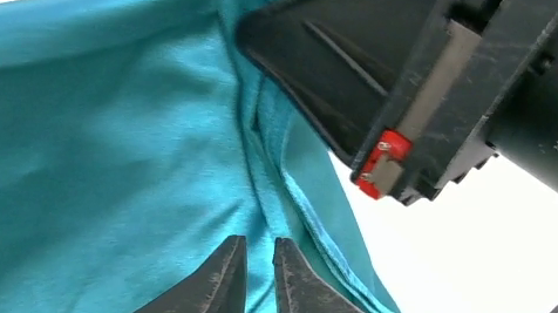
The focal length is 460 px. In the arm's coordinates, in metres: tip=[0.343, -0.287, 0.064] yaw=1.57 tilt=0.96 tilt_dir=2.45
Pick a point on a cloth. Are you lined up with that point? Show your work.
Cloth: pixel (90, 133)
Going straight down, the gripper lands at: (179, 216)
Error right in the picture: about -0.032 m
Error up in the picture: about 0.036 m
Picture right, in the arm's axes = (cos(yaw), sin(yaw)) = (cos(1.57), sin(1.57)) = (0.001, 1.000)
Picture up, in the arm's axes = (-sin(yaw), cos(yaw)) = (-1.000, 0.001)
Move = error right * picture right + error up * picture up = -0.032 * (0.001, 1.000) + 0.036 * (-1.000, 0.001) = (-0.036, -0.032) m
Target = tip + move = (0.343, -0.287) + (-0.036, -0.032) = (0.307, -0.319) m
Distance to move = sqrt((-0.036)^2 + (-0.032)^2) = 0.048 m
Lined up (within 0.02 m)? 0.048 >= 0.02, so no
